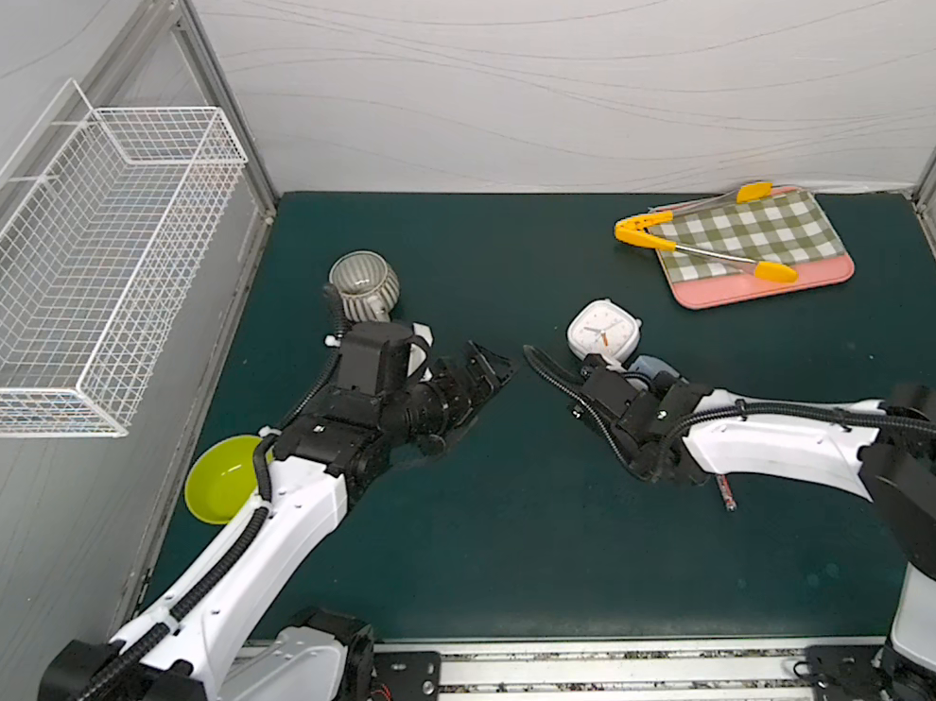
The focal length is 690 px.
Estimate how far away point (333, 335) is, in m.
0.639
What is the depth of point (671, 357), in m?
0.989
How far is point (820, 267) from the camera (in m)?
1.132
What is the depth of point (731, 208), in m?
1.209
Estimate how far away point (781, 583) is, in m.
0.826
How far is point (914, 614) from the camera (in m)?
0.598
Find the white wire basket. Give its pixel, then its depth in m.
(59, 302), 0.696 m
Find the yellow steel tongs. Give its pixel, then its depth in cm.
(635, 230), 115.7 cm
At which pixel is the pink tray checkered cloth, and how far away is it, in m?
(725, 250), 1.158 m
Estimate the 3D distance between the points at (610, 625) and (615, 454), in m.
0.241
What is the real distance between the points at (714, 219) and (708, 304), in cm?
19.9
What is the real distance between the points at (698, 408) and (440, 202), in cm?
72.4
